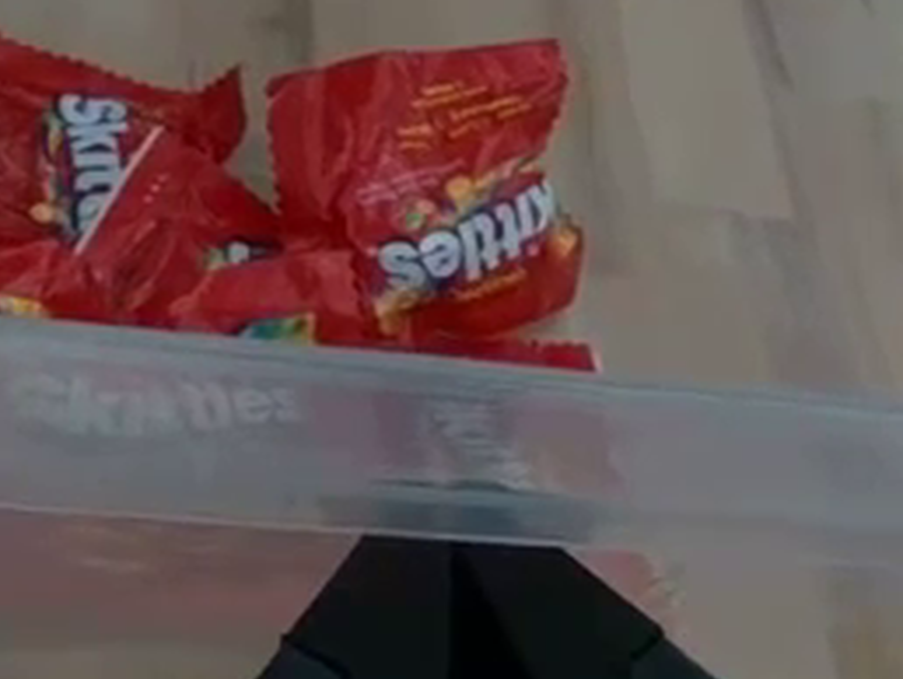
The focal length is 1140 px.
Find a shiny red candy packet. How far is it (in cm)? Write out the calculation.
Position in the image: (407, 127)
Endpoints: (412, 54), (442, 332)
Size in pixels = √((442 - 412)² + (332 - 54)²) = 280 px
Actual size ≈ 5.9 cm
Depth = focal length · actual size / size in pixels = 1140 · 5.9 / 280 = 24.0 cm
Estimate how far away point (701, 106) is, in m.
0.324
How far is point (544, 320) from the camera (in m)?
0.274
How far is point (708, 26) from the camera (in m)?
0.343
